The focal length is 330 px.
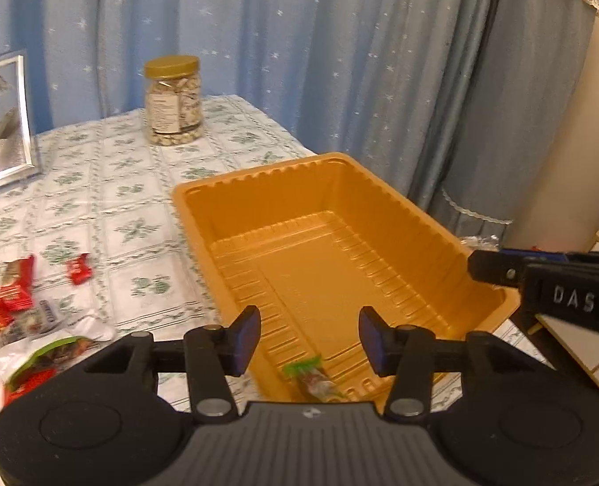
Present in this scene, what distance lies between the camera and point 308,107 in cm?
94.1

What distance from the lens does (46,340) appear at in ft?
0.635

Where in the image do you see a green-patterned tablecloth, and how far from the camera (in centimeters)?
(112,201), 37.3 centimeters

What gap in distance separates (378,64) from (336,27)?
11.32 inches

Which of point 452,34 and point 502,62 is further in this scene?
point 452,34

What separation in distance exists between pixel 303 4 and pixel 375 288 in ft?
2.645

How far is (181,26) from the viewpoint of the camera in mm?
604

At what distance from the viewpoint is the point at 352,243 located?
1.197 ft

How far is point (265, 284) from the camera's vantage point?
30.8 cm

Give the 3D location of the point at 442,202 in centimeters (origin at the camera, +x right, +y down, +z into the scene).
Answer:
(58.9, -16.4, 126.7)

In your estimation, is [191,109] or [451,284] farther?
[191,109]

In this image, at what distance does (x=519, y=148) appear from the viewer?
3.133 feet

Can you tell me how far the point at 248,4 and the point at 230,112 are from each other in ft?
1.046

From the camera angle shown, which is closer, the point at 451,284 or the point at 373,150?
the point at 451,284

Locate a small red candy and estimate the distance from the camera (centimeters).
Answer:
[79, 268], 27.3 centimeters

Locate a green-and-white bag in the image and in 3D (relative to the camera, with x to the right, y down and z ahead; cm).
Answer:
[50,347], at (-19.1, 8.1, 19.1)

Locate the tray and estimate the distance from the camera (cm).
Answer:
(433, 227), 29.3 cm

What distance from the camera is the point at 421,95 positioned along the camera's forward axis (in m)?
1.068

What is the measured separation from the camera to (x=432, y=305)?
29.9 cm

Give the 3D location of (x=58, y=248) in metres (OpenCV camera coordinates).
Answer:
(-0.274, 0.009, 0.303)

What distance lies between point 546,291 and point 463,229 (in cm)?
125.5
